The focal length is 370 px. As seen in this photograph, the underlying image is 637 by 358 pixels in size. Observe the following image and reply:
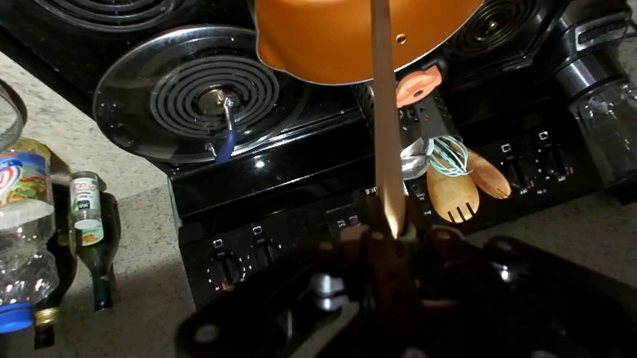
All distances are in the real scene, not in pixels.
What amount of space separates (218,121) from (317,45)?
24.2 centimetres

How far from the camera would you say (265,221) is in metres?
0.644

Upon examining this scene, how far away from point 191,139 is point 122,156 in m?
0.174

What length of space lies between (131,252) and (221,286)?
0.957 ft

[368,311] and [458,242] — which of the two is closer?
[368,311]

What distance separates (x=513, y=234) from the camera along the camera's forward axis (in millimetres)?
736

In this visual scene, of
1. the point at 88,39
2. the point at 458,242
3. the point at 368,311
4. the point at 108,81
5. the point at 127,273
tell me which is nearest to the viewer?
the point at 368,311

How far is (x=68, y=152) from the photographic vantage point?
0.626 metres

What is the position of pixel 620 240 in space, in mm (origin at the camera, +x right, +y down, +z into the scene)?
(587, 119, 719)

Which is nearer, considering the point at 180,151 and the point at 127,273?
the point at 180,151

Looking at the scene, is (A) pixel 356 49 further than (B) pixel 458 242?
Yes

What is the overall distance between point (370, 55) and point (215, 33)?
0.184m

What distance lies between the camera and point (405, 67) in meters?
0.412

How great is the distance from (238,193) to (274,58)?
396mm

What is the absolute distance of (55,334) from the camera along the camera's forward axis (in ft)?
2.394

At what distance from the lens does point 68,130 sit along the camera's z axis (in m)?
0.575

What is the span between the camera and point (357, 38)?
42.4cm

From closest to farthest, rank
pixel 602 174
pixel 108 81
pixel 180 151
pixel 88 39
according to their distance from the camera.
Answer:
pixel 88 39 < pixel 108 81 < pixel 180 151 < pixel 602 174

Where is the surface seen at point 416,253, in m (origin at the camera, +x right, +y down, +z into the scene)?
(0.037, 0.028, 0.141)

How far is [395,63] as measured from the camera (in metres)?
0.407

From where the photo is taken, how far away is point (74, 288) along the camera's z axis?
762 millimetres

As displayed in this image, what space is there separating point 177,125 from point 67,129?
178mm

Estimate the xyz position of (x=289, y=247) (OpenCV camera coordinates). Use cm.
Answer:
(-5.4, 11.8, 63.1)
